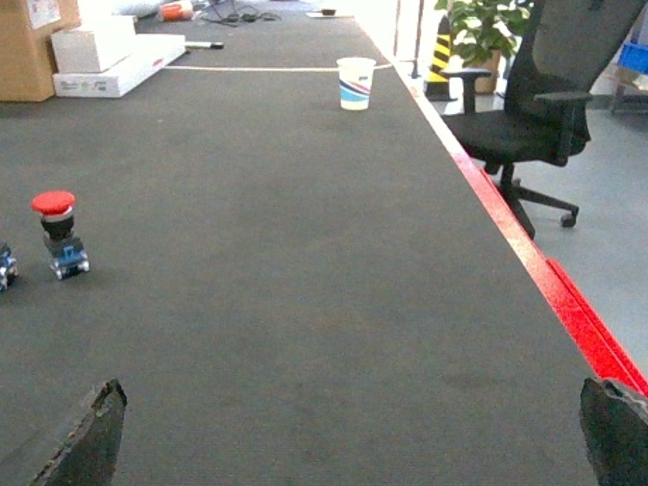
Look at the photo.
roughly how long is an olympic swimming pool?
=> 50 m
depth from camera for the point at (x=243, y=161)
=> Approx. 34.1 inches
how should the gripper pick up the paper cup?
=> Grip it lightly around the sides and keep it upright, since it could crush or have liquid in it.
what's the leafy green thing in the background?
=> A potted plant
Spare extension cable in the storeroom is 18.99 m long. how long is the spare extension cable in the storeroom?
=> The spare extension cable is 18.99 m long.
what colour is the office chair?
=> Black
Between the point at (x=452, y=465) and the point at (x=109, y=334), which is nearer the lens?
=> The point at (x=452, y=465)
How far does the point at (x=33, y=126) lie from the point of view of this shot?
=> Approx. 39.1 inches
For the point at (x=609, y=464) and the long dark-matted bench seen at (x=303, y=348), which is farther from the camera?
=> The long dark-matted bench seen at (x=303, y=348)
